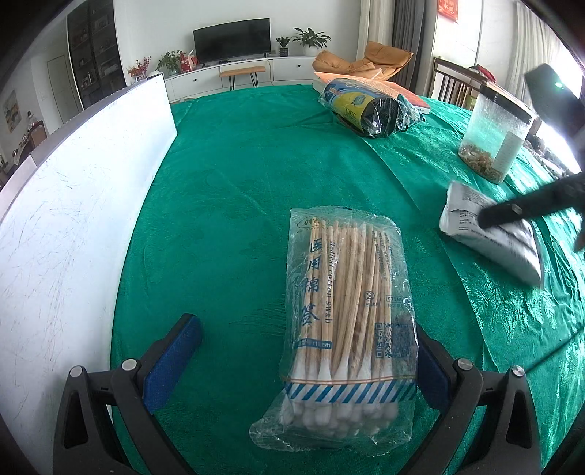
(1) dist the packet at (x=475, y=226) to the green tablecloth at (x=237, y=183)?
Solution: Close to 20.0 cm.
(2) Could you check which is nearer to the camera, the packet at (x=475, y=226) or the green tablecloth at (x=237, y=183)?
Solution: The packet, by the look of it.
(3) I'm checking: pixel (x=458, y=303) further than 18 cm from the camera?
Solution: no
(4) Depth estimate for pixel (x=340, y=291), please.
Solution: Looks like 9.3 cm.
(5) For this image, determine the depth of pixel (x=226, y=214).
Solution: Looks like 16.5 cm.
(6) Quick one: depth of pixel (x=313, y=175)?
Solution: The depth is 19.3 cm.
